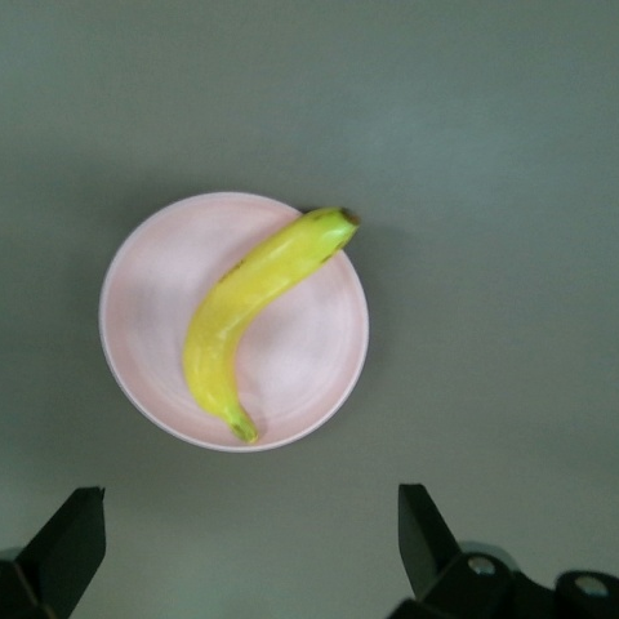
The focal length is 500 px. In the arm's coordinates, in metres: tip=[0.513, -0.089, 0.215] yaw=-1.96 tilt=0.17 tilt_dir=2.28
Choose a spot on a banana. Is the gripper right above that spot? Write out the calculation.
Banana: pixel (249, 297)
Going straight down, the gripper lands at: (288, 317)
Offset right in the image ~ -0.024 m
Offset up in the image ~ 0.022 m
Image right, in the arm's axes = (cos(yaw), sin(yaw)) = (cos(-1.96), sin(-1.96)) = (-0.379, -0.925)
Image up, in the arm's axes = (-sin(yaw), cos(yaw)) = (0.925, -0.379)
Move = offset right * image right + offset up * image up = -0.024 * (-0.379, -0.925) + 0.022 * (0.925, -0.379) = (0.029, 0.014) m
Goal = tip + move = (0.513, -0.089) + (0.029, 0.014) = (0.542, -0.075) m
Distance to move = sqrt(0.029**2 + 0.014**2) = 0.032 m
Lined up (within 0.02 m)? 0.032 >= 0.02, so no
